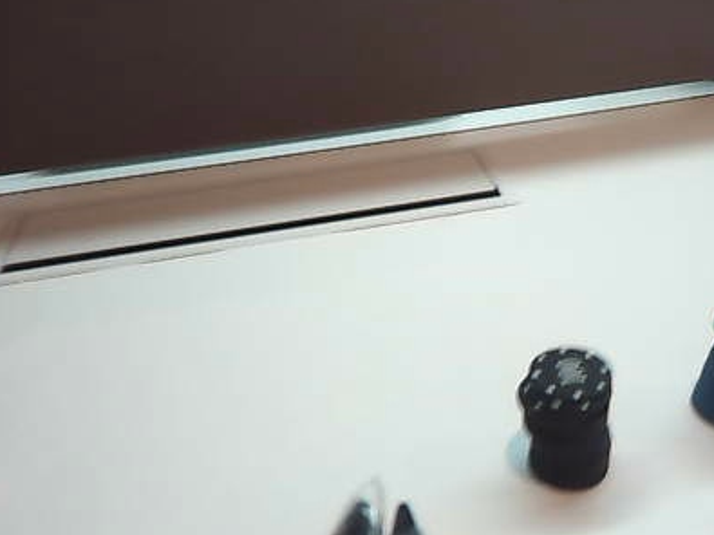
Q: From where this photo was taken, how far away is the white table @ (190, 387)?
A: The camera is 0.482m from the white table @ (190, 387).
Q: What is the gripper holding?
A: Nothing
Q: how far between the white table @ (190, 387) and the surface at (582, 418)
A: 0.229m or so.
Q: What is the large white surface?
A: It is a tabletop.
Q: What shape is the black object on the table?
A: It is roughly cylindrical, with a round top.
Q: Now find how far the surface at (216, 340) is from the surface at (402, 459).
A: Best guess: 0.158m.
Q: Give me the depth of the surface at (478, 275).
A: Approximately 0.543m.
